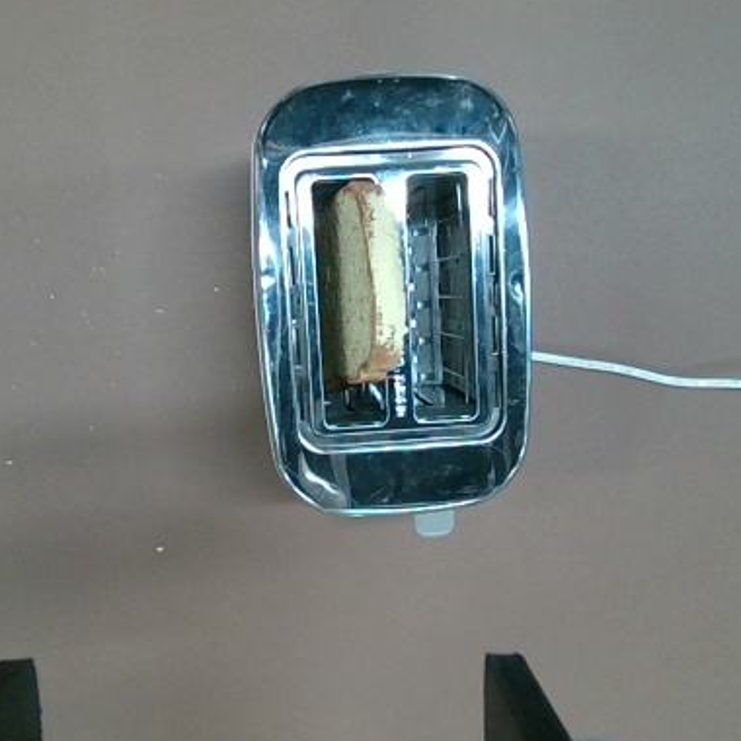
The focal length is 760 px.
[request] What's the distance to the toaster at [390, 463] from the camera position?
[reply] 0.431 m
[request] To get my fingers lined up with the toaster, which way and how far do I move sideways?
[reply] Right: 0.058 m
